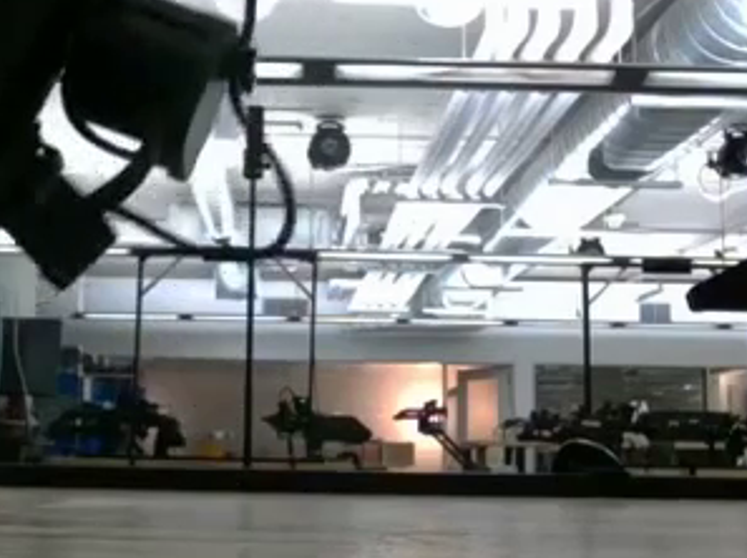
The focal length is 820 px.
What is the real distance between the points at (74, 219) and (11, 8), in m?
0.096
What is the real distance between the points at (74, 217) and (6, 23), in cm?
8.9
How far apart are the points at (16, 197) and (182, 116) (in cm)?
8.2
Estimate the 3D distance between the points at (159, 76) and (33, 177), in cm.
7.2
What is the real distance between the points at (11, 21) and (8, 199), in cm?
7.8
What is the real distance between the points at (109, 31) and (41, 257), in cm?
11.0
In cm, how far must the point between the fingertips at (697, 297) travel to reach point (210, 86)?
27.4
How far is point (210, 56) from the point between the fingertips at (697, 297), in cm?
27.8
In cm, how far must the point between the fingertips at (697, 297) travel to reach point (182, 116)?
28.1
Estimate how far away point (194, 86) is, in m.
0.363
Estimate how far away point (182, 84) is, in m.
0.363
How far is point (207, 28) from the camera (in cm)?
38.5
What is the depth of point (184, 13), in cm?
38.6
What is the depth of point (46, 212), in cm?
37.0
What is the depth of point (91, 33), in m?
0.363
